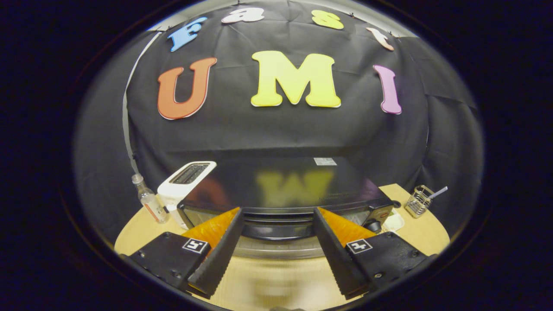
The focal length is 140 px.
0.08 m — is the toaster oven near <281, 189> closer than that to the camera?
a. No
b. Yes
a
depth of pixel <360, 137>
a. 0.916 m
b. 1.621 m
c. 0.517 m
c
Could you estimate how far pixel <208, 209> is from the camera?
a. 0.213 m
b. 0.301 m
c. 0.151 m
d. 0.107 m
c
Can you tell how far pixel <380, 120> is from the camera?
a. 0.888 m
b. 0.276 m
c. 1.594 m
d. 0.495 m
d
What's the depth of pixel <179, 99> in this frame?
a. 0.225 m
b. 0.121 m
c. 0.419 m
c
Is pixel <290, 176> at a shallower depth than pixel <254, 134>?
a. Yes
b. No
a
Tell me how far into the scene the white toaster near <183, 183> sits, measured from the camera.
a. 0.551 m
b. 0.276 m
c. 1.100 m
b
